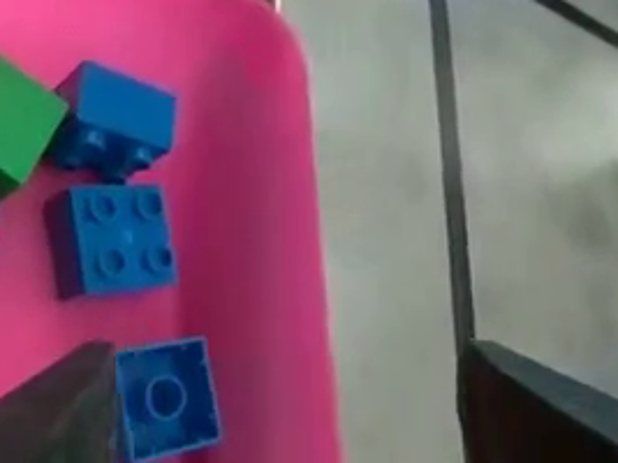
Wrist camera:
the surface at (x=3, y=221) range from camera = 22 centimetres
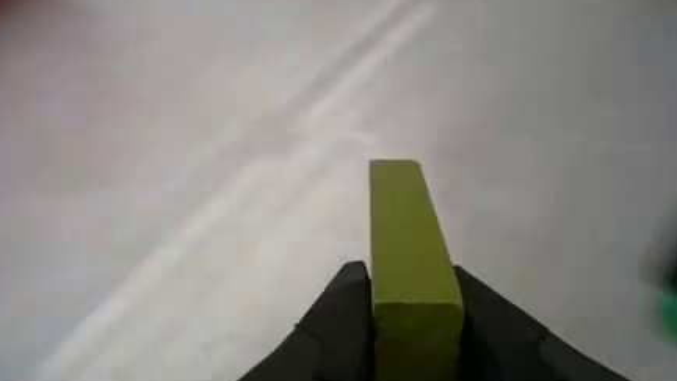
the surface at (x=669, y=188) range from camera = 34 centimetres
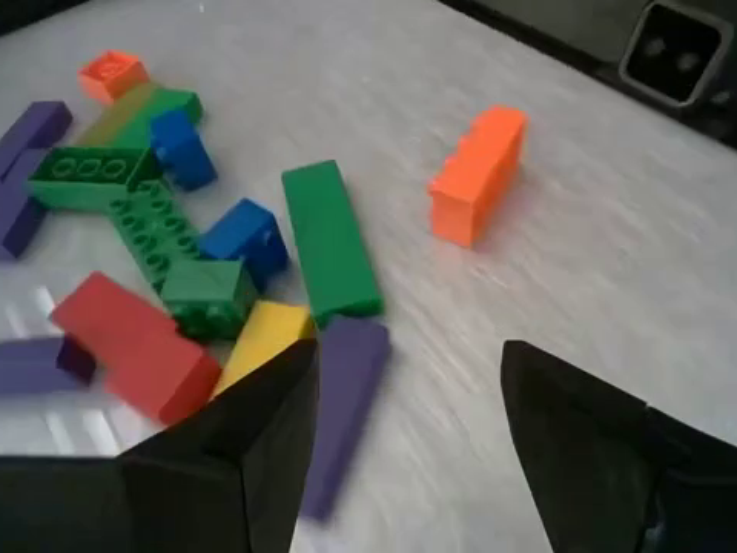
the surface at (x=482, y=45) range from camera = 34 centimetres
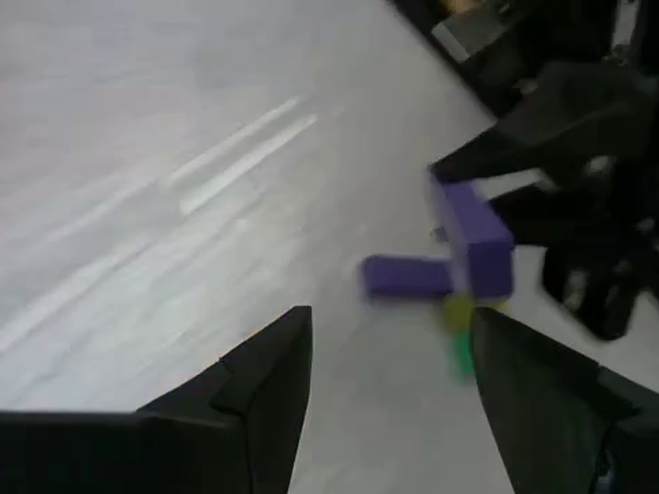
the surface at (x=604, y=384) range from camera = 6 centimetres
